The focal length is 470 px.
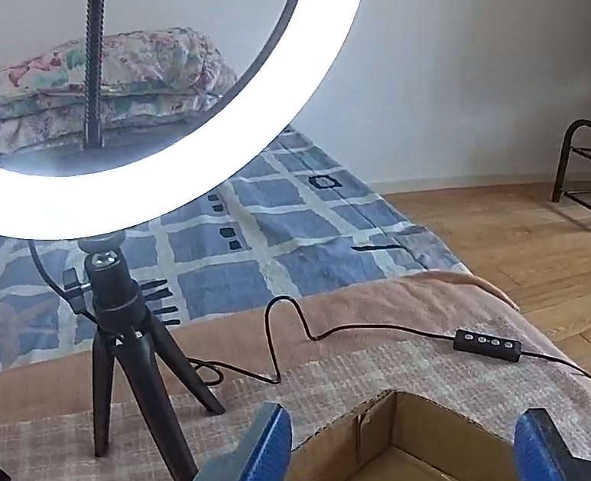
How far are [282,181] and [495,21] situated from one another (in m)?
1.230

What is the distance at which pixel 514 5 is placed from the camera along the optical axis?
157.1 cm

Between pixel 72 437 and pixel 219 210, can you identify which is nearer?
pixel 72 437

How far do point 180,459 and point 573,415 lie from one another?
1.080 ft

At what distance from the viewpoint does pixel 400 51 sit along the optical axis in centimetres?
156.9

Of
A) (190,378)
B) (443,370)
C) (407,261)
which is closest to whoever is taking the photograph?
(190,378)

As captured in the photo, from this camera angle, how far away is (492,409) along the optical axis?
1.198ft

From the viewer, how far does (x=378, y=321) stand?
0.493 metres

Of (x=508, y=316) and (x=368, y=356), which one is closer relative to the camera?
(x=368, y=356)

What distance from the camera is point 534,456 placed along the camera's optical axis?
8.5cm

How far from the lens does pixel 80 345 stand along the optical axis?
19.71 inches

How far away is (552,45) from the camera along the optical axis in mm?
1686

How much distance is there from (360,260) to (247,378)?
286mm

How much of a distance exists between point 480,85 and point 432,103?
0.231 m

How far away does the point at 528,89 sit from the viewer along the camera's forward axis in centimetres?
176.0

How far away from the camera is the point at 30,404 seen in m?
0.389

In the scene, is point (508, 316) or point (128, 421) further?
point (508, 316)

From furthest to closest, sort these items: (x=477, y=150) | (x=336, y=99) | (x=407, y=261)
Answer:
(x=477, y=150) → (x=336, y=99) → (x=407, y=261)

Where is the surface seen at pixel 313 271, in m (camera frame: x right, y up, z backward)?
(0.023, -0.041, -0.624)

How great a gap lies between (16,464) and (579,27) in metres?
2.295

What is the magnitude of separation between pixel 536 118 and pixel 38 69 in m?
1.873

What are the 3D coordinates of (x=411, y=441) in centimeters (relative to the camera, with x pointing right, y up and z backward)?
(8.3, -14.9, -32.0)

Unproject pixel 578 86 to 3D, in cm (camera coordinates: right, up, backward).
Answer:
(124.8, 75.2, -180.7)
